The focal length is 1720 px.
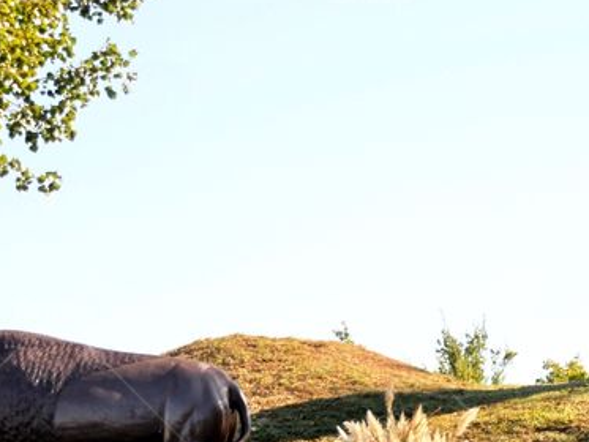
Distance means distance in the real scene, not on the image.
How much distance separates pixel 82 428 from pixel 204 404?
34.4 inches

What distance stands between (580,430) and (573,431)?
3.3 inches

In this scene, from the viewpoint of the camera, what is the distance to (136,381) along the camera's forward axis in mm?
12374

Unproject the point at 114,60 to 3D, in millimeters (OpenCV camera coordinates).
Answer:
(-2298, -2044, 22132)

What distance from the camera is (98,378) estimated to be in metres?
12.4

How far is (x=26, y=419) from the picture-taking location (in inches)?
483

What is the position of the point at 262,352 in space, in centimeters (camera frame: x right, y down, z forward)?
(-45, 186, 2423)

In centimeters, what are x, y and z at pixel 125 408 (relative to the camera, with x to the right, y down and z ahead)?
(-120, 133, 1222)

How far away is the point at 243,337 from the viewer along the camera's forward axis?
2500cm

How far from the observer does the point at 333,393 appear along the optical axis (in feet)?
73.1

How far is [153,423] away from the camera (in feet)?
40.0

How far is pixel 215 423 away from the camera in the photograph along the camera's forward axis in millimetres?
12277

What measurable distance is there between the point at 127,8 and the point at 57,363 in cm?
1059

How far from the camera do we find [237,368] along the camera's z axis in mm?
23530

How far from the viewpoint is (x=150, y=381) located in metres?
12.4

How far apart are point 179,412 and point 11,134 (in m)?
10.3
